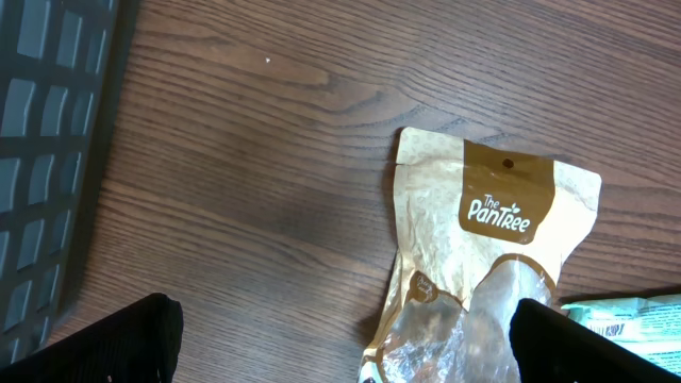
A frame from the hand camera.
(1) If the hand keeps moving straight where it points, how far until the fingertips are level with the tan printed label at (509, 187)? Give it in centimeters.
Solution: 13.6 cm
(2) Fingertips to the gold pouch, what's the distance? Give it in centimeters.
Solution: 17.0 cm
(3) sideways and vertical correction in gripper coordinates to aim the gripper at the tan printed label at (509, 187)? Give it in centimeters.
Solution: right: 11.1 cm / down: 2.5 cm
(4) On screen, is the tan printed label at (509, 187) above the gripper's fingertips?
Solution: yes
